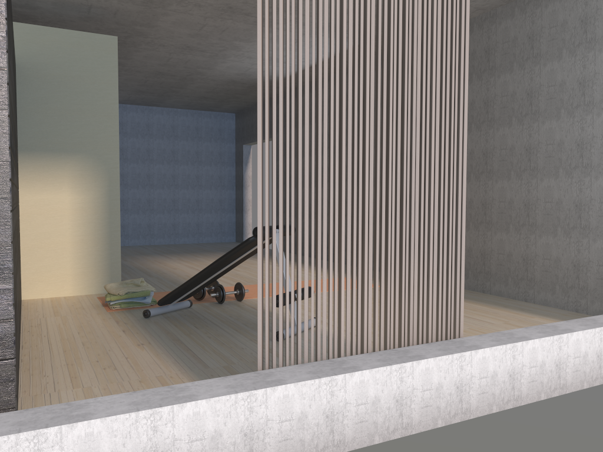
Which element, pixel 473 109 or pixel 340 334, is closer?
pixel 340 334

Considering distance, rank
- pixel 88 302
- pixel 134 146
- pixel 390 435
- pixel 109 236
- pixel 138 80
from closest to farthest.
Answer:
pixel 390 435 < pixel 88 302 < pixel 109 236 < pixel 138 80 < pixel 134 146

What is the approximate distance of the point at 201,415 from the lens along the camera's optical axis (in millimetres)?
1753

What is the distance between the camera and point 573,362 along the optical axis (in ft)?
8.76

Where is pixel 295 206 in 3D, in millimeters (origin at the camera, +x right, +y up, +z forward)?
(-104, 333, 8813)

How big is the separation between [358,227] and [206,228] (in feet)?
29.7

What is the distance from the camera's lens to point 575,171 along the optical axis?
4.32 metres

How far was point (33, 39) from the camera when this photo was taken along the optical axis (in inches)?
187

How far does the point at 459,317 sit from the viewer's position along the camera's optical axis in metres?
2.59

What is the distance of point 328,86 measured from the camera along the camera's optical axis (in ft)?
25.5

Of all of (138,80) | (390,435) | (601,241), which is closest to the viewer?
(390,435)

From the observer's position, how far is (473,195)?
531 centimetres

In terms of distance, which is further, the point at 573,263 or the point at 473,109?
the point at 473,109

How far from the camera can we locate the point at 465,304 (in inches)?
183

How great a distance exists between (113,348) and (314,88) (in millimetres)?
2136

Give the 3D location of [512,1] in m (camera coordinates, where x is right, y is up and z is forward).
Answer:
(1.95, 2.08, 4.83)

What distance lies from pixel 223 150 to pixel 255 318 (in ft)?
24.7

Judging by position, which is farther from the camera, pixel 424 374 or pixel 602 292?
pixel 602 292

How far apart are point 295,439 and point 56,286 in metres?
3.79

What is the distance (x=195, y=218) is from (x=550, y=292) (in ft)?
25.5

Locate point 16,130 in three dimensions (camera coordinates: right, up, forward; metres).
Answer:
(-2.33, 0.78, 4.27)

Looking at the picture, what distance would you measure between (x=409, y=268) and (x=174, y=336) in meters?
1.85

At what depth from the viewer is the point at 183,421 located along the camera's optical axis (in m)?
1.72
